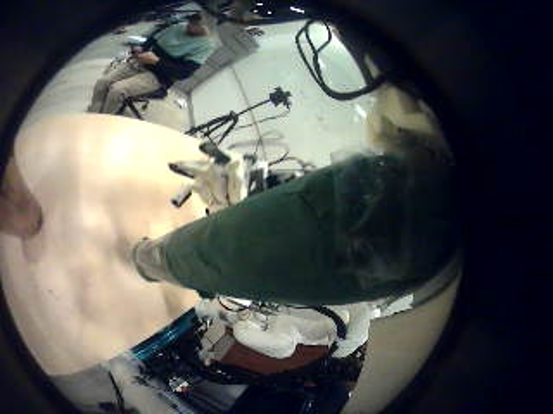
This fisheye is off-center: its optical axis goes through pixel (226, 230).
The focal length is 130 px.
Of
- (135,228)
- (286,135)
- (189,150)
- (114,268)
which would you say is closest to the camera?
(114,268)

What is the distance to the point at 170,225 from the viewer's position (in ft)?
1.447

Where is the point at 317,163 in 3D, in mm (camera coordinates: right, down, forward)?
(781, -584, 908)

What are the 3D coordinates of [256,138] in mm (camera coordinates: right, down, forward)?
(284, -898, 1095)

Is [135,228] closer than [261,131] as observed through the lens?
Yes

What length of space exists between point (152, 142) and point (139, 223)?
323 mm

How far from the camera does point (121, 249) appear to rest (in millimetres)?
297

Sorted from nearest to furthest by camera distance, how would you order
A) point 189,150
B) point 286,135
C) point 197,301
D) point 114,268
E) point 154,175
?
point 114,268 → point 154,175 → point 197,301 → point 189,150 → point 286,135

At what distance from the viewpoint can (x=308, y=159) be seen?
3.084 feet

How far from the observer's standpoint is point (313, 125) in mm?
788

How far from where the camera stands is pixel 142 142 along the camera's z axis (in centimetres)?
35.7

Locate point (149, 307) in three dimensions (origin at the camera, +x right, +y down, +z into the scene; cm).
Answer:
(-24.7, 24.9, 32.9)

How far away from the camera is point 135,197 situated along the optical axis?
1.129 feet

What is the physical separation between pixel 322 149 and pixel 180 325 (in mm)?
1542

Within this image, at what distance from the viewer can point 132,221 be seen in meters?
0.331

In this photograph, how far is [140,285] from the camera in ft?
1.066

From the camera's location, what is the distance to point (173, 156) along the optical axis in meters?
0.476

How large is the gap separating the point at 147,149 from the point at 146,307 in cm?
54.7

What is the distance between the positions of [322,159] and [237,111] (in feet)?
3.319

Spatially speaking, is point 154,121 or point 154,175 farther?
point 154,121

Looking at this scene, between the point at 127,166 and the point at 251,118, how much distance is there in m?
1.327

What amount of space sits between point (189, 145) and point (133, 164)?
1.046 feet

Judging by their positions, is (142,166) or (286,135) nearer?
(142,166)
